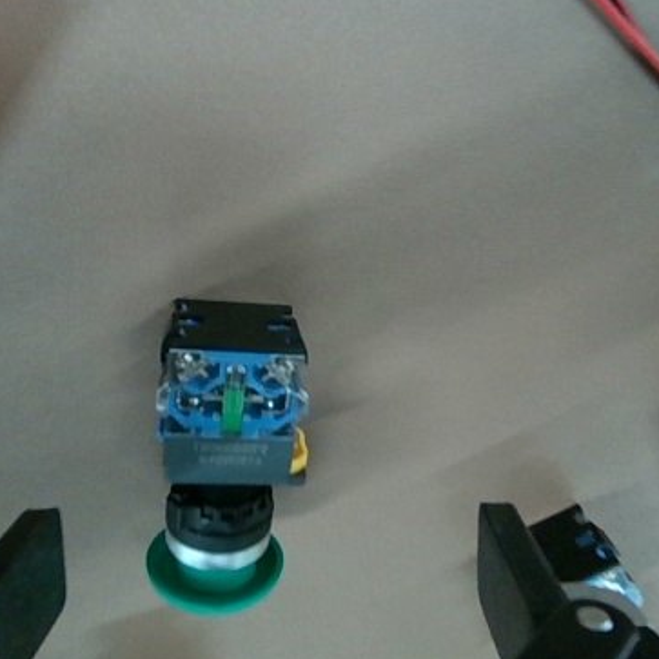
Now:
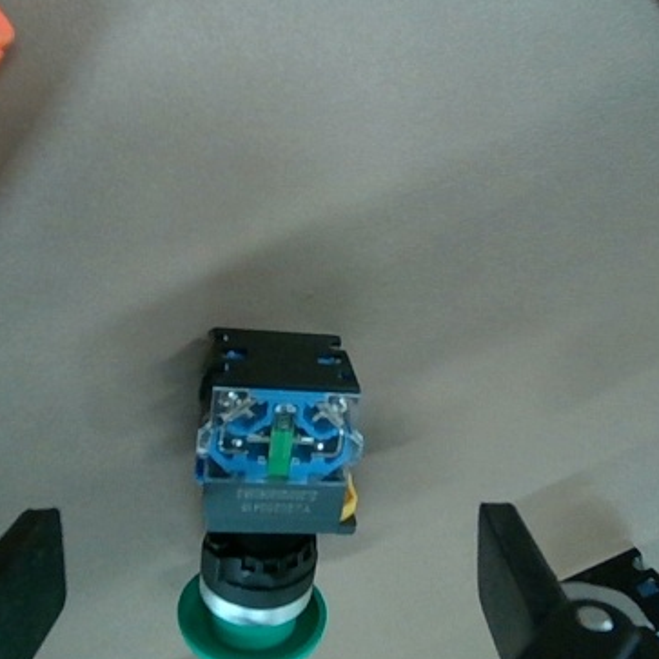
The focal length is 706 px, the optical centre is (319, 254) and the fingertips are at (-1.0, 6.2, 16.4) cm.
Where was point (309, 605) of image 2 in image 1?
[267, 551]
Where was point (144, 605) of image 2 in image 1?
[116, 557]
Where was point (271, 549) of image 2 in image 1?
[229, 499]
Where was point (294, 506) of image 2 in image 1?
[247, 458]
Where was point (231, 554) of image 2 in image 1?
[191, 503]
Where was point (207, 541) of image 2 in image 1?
[170, 493]
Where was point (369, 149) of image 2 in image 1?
[313, 133]
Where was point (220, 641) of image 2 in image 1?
[185, 585]
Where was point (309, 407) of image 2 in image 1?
[258, 368]
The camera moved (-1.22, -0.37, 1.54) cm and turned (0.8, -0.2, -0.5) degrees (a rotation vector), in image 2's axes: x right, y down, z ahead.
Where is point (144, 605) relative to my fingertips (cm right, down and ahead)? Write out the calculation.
Same point in image 1: (116, 557)
Lens distortion: small
Without the rotation = (116, 557) rotated by (-0.8, 0.2, 0.5) degrees = (115, 567)
Disparity in y = 567 - 605 = -38 px
Pixels from centre = 567 - 254 = 313 px
Depth = (focal length * move down - pixels from centre * move ahead) / disparity = (706 * (-0.37) - 313 * 1.54) / (-38) = (-261.22 - 482.02) / (-38) = -743.24 / (-38) = 19.6 cm
Right of the camera = (x - centre x) * depth / focal length = (144 - 319) * 19.6 / 706 = -4.9 cm
Down from the camera = (y - centre y) * depth / focal length = (605 - 254) * 19.6 / 706 = 9.7 cm
From the fingertips = (right, down, depth) - fingertips = (-4.9, 9.7, 19.6) - (-1.0, 6.2, 16.4) = (-3.9, 3.5, 3.2) cm
If I closed now, would that point be between the fingertips? no
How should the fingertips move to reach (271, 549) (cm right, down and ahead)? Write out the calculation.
Same point in image 1: (229, 499)
Lens distortion: small
Without the rotation = (229, 499) rotated by (-0.8, 0.2, 0.5) degrees = (229, 509)
Disparity in x = 229 - 271 = -42 px
Pixels from centre = 229 - 319 = -90 px
Depth = (focal length * move right - pixels from centre * move ahead) / disparity = (706 * (-1.22) - (-90) * 1.54) / (-42) = (-861.32 - (-138.6)) / (-42) = -722.72 / (-42) = 17.2 cm
Right of the camera = (x - centre x) * depth / focal length = (271 - 319) * 17.2 / 706 = -1.2 cm
Down from the camera = (y - centre y) * depth / focal length = (549 - 254) * 17.2 / 706 = 7.2 cm
From the fingertips = (right, down, depth) - fingertips = (-1.2, 7.2, 17.2) - (-1.0, 6.2, 16.4) = (-0.2, 1.0, 0.8) cm
If I closed now, would that point be between the fingertips? maybe
